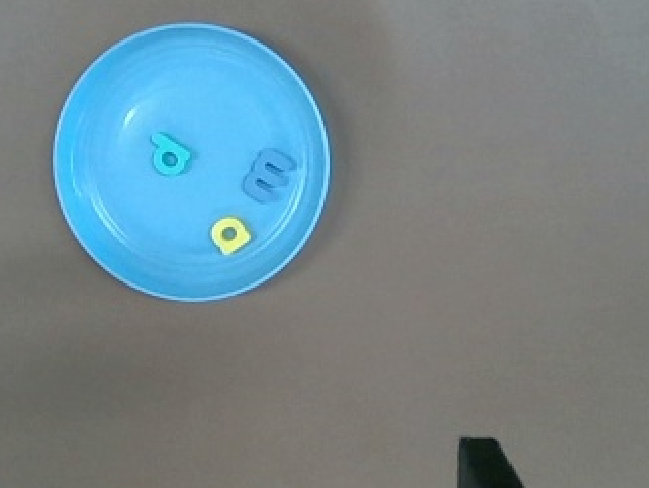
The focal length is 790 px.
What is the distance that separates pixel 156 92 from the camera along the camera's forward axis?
55.5 cm

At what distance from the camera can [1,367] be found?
602mm

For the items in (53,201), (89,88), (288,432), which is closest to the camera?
(89,88)

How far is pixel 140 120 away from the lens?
0.559m

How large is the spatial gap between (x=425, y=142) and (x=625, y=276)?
17.8 centimetres

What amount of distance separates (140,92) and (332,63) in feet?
0.461

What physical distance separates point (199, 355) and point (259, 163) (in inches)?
6.10

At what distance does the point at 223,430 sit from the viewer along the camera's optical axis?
0.614 m

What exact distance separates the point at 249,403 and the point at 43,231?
0.203m

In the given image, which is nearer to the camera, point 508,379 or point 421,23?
point 421,23

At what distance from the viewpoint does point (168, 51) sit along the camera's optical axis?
1.789ft

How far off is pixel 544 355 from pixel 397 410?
0.117 meters

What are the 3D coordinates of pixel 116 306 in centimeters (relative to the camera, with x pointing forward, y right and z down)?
(59.3, -15.8, 4.7)

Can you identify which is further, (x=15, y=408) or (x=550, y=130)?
(x=15, y=408)

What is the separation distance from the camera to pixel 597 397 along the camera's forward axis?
612mm

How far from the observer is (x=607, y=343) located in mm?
603

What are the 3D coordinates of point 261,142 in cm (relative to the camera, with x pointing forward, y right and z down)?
(56.4, -4.6, -7.4)

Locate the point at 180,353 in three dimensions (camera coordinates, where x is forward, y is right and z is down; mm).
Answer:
(601, -109, 82)

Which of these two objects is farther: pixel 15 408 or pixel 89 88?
pixel 15 408

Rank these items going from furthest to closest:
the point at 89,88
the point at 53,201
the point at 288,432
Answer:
the point at 288,432 → the point at 53,201 → the point at 89,88

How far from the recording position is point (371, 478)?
2.045 ft

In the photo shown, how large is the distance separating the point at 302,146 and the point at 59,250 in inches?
7.84

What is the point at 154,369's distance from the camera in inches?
23.75
